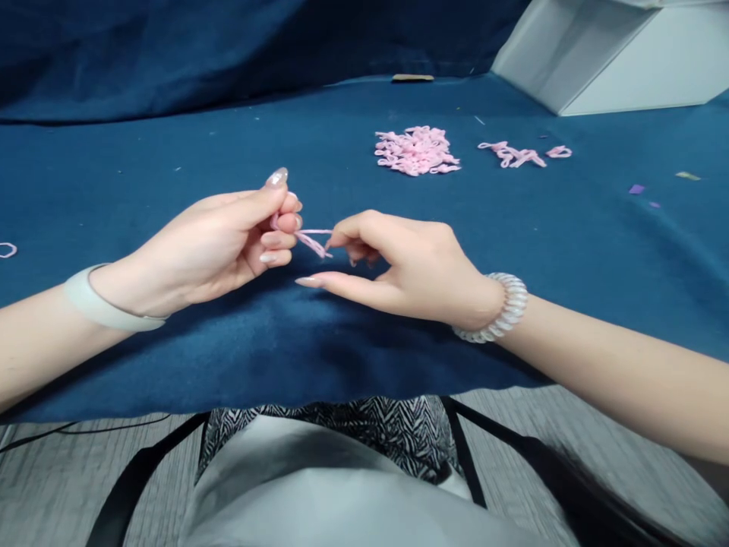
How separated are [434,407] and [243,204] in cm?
47.0

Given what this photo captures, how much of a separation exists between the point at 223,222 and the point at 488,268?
25.4 centimetres

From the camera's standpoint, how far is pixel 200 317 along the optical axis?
18.5 centimetres

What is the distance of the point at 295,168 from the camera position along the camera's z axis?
1.051 ft

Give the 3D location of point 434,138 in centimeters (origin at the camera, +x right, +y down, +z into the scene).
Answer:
(9.5, -25.6, 37.6)

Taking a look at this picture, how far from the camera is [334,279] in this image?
15.6 centimetres

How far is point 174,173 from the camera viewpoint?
10.99 inches

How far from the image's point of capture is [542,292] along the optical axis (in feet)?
0.900

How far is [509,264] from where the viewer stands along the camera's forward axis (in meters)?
0.284

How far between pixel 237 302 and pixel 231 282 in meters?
0.070

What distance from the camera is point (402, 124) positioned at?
1.335 ft

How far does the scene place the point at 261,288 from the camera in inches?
8.29

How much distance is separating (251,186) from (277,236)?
224mm

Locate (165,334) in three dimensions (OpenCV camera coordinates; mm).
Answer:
(-169, 71, 171)

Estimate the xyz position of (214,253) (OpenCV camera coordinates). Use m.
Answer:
(-0.077, -0.014, 0.110)

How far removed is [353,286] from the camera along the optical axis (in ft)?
0.513

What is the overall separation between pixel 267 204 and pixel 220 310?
0.456ft
